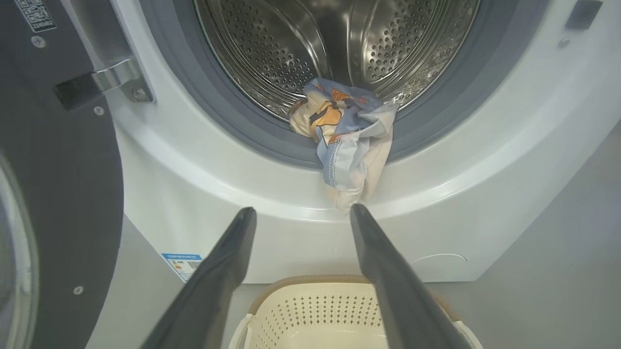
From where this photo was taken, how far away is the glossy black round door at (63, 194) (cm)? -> 16.6 centimetres
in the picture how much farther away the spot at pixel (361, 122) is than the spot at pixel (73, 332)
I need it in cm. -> 11.2 centimetres
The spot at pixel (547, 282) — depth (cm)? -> 45.4 centimetres
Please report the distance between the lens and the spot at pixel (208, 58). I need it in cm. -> 25.5 centimetres
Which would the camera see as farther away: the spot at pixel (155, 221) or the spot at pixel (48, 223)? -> The spot at pixel (155, 221)
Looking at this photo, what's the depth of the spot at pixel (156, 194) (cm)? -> 29.4 centimetres
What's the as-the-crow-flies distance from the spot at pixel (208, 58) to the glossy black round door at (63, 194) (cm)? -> 17.8 centimetres
